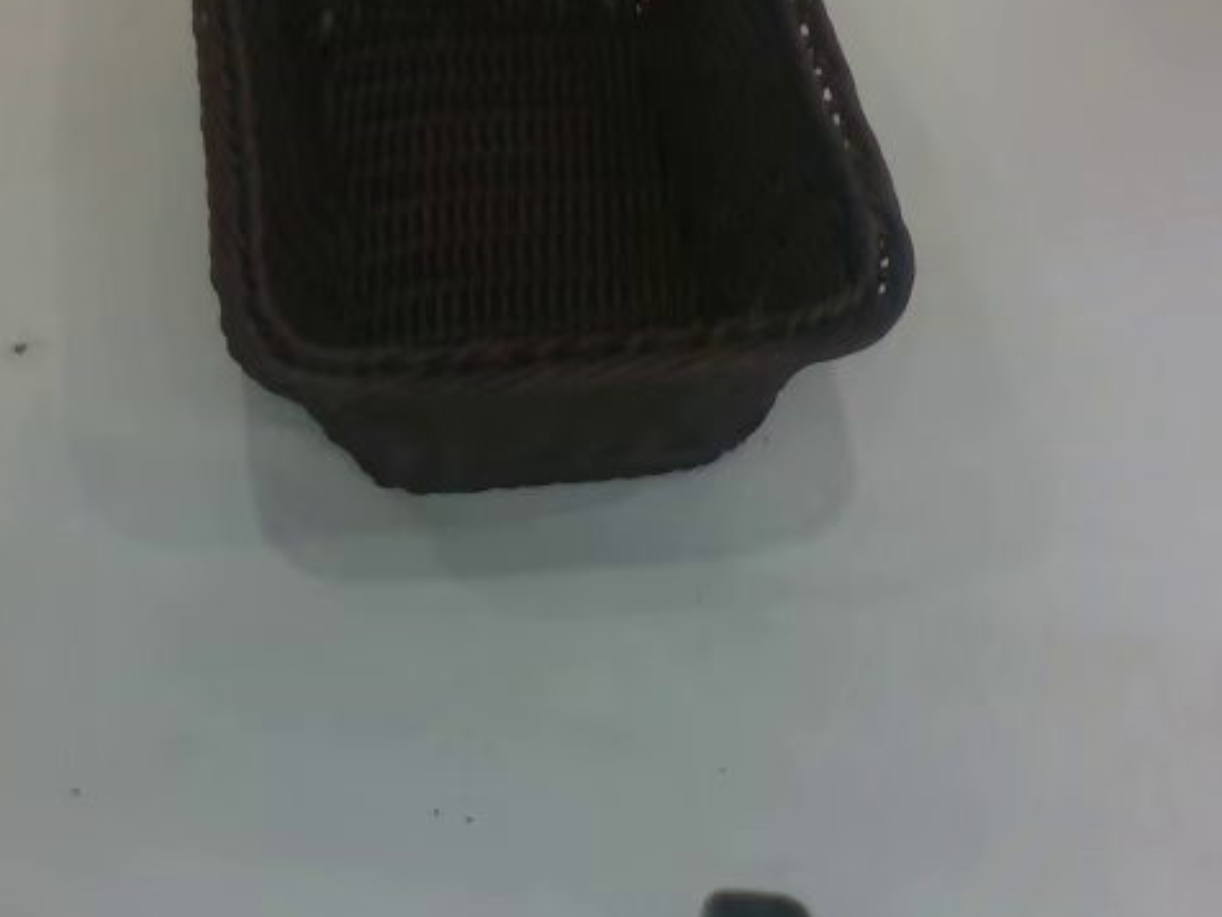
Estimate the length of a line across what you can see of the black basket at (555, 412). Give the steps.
Real span ~ 19.6 cm
Edge pixels: (209, 240), (910, 240)
Span in the image = 910 - 209 = 701 px
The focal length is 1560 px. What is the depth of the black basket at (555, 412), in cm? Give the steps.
Depth = focal length * real span / span in the image = 1560 * 19.6 / 701 = 43.6 cm
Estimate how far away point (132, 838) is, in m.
0.463
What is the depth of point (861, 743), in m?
0.481
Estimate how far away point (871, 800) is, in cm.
47.2
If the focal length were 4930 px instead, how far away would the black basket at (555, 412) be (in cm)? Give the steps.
Depth = focal length * real span / span in the image = 4930 * 19.6 / 701 = 137.8 cm
